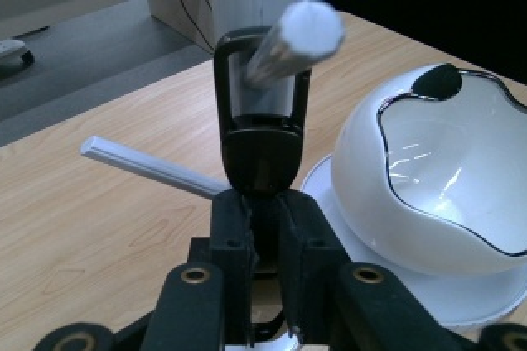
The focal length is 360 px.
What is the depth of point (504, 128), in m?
0.240
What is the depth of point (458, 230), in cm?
17.5
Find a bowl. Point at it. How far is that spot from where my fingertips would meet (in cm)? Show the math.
Where the fingertips would meet: at (254, 222), depth ≈ 11.4 cm
Bowl: at (451, 158), depth ≈ 26.8 cm
Forward = object depth - fingertip depth = 26.8 - 11.4 = 15.4 cm
Right of the fingertips ≈ 16.1 cm
Down from the fingertips ≈ -3.8 cm
Total distance = √(forward² + right² + down²) = √(15.4² + 16.1² + (-3.8)²) = 22.6 cm
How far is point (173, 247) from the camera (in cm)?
27.8
